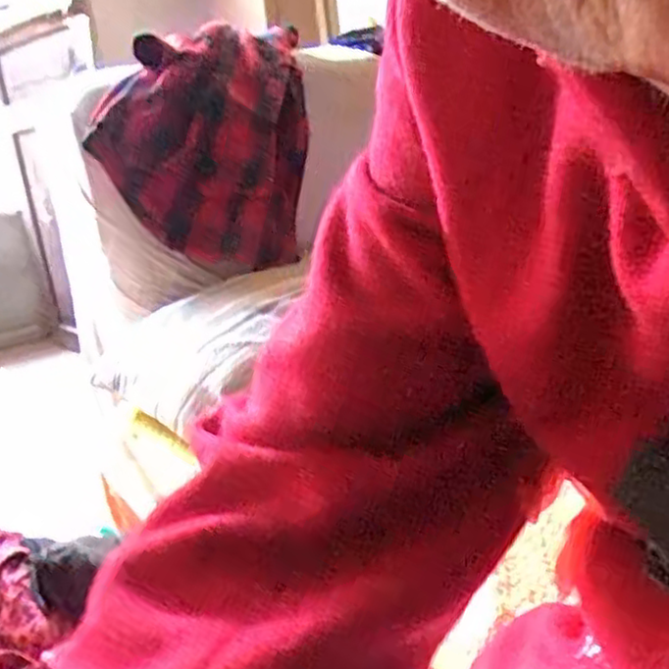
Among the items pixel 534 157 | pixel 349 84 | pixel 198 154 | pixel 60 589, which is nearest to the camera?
pixel 534 157

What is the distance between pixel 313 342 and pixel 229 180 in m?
0.784

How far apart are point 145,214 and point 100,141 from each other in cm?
10.8

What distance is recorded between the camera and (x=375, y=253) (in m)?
0.261

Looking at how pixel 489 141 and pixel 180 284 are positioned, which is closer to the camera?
pixel 489 141

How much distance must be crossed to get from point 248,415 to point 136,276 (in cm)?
74.3

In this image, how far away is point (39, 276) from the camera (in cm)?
273.6

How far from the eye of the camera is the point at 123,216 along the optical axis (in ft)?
3.158

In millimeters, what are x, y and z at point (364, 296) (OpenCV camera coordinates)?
(11, -14, 269)

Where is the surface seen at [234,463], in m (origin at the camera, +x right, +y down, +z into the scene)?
(-0.038, 0.049, 0.273)

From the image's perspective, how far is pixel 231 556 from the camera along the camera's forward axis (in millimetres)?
254

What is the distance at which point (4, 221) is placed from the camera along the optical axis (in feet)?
8.018

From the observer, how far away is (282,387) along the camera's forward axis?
27.9cm

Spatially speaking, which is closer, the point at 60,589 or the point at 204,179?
the point at 60,589

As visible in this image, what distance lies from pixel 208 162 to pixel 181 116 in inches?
2.78

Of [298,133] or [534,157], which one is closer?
[534,157]

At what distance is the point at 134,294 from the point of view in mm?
989

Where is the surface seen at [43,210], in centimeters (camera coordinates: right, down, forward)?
(-102.3, -43.6, 251.2)

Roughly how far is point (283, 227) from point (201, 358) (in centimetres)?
32.9

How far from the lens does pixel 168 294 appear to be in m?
1.009

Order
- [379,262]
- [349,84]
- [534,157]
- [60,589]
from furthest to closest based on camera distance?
[349,84]
[60,589]
[379,262]
[534,157]

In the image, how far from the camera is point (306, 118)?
1.107 meters

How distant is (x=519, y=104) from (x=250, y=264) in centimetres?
82.9
